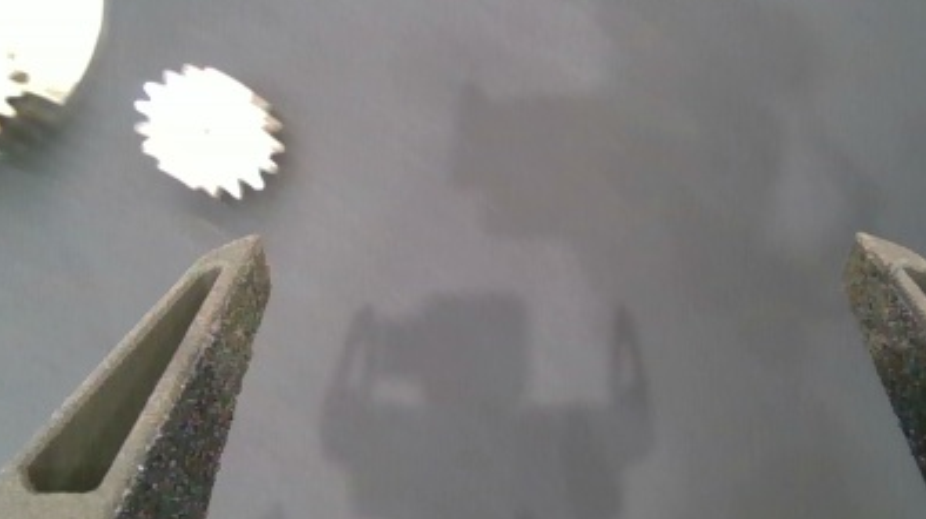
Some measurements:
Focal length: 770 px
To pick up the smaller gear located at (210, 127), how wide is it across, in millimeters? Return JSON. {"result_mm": 53}
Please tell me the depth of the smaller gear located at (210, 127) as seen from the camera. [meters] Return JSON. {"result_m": 0.282}
